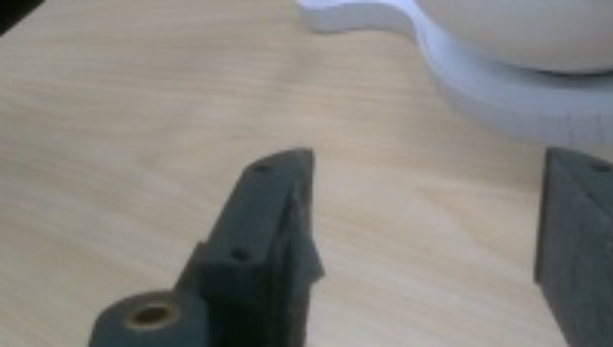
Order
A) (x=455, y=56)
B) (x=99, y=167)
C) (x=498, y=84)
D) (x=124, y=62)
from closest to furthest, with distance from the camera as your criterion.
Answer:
(x=498, y=84)
(x=455, y=56)
(x=99, y=167)
(x=124, y=62)

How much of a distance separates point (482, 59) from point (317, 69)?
0.099m

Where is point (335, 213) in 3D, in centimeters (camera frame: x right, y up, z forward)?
(1.2, -1.5, 25.4)

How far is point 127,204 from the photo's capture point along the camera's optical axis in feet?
1.041

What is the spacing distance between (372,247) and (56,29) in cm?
38.4

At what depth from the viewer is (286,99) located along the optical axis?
0.325 m

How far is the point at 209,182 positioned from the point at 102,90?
0.489 feet

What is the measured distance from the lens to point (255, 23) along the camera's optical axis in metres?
0.398

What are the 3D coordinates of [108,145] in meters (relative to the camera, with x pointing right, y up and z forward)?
(-0.103, 0.015, 0.363)

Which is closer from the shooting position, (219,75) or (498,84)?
(498,84)

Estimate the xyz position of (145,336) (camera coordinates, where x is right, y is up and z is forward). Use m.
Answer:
(-0.016, -0.016, 0.067)

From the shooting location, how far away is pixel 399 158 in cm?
26.1

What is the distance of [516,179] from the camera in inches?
8.97

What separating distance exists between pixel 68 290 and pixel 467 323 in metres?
0.174

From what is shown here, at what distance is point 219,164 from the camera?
1.016ft

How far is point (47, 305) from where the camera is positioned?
0.945 feet

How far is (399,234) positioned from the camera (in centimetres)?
23.3

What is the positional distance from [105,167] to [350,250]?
0.165 metres

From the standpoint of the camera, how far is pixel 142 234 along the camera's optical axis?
296 mm

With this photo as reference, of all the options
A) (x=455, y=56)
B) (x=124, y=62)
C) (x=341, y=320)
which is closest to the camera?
(x=341, y=320)

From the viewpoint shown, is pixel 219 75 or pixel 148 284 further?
pixel 219 75

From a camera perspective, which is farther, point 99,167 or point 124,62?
point 124,62

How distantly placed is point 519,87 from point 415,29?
0.078 m
